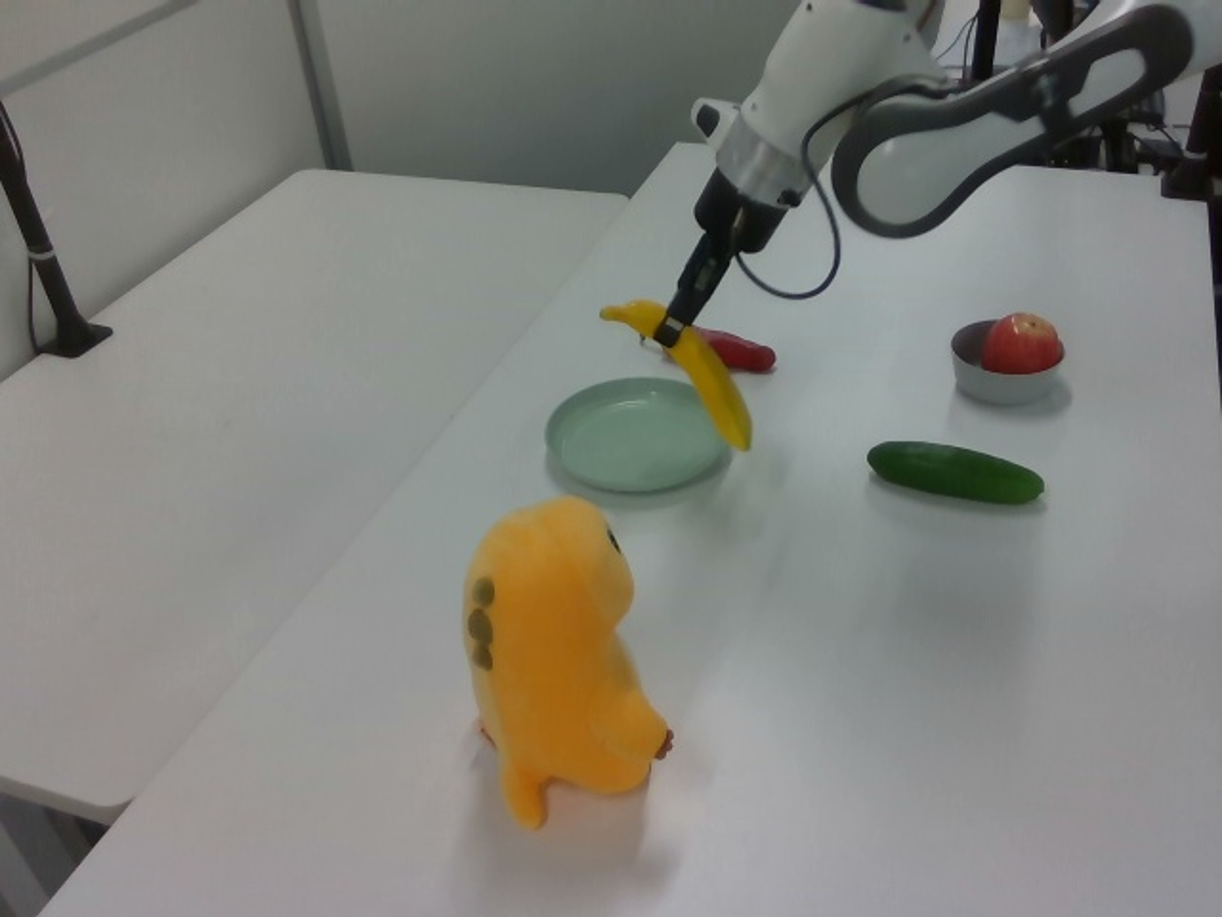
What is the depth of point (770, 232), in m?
1.027
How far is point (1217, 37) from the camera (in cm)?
81.3
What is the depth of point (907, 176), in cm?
85.6
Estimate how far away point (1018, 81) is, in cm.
82.4
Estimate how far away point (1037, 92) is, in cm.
82.3
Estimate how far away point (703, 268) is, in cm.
103.3
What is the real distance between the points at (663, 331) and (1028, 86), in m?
0.397
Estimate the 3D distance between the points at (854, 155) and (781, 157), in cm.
10.2
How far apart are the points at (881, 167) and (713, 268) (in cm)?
21.3
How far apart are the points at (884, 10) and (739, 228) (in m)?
0.211
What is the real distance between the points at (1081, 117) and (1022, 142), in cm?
4.2
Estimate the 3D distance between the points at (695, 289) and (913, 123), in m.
0.248
